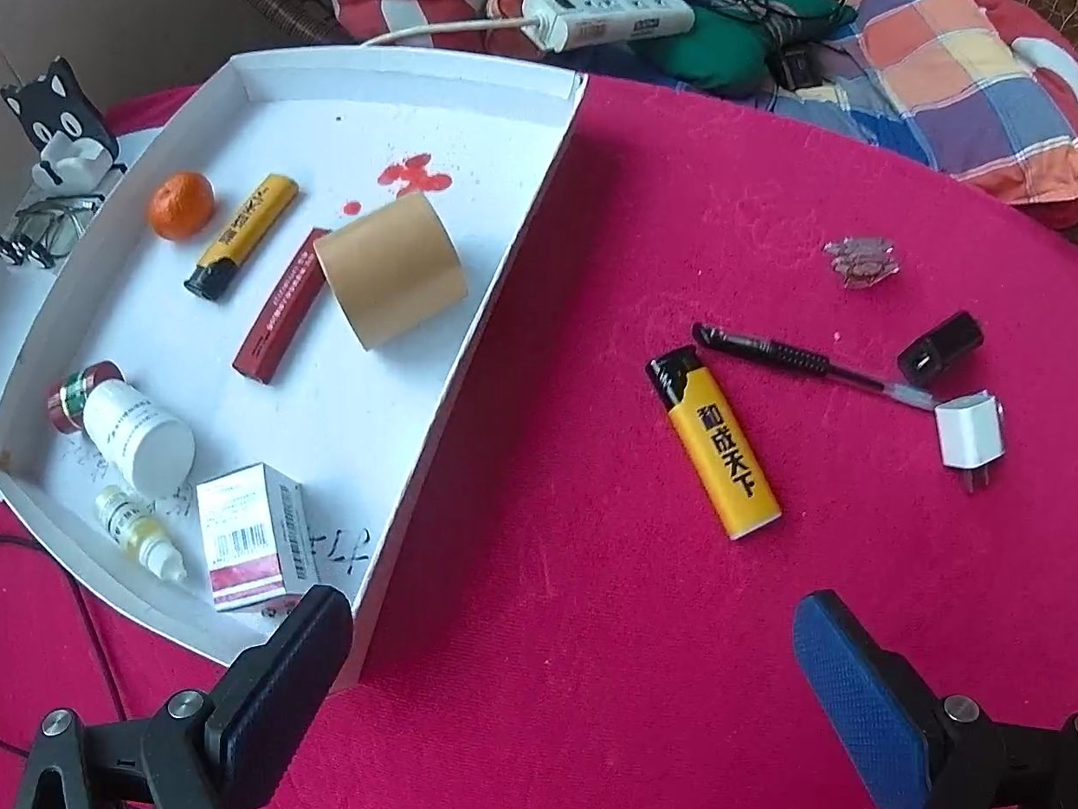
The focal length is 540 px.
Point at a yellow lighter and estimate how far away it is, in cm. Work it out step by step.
Location: (715, 447)
Opposite edges: (669, 351), (758, 530)
Apparent span = √((758 − 669)² + (530 − 351)²) = 200 px
Real span ≈ 8.1 cm
Distance = focal length × real span ÷ apparent span = 540 × 8.1 ÷ 200 = 21.9 cm
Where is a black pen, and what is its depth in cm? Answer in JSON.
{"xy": [787, 358], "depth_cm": 22.2}
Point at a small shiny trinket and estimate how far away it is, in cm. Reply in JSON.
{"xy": [862, 261], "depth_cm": 22.8}
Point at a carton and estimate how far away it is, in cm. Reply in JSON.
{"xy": [254, 535], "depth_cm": 16.3}
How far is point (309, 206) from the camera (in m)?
0.24
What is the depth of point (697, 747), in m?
0.18
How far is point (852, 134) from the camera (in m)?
0.33
